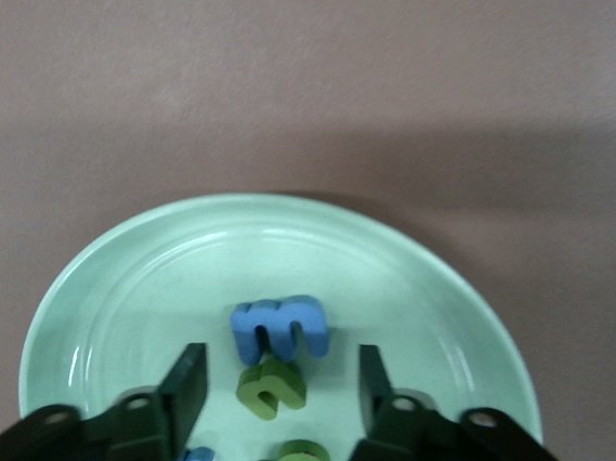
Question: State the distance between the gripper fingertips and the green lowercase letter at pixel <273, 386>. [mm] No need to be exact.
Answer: around 4 millimeters

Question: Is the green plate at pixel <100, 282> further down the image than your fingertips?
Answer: no

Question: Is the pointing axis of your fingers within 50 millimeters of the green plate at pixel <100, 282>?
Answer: no

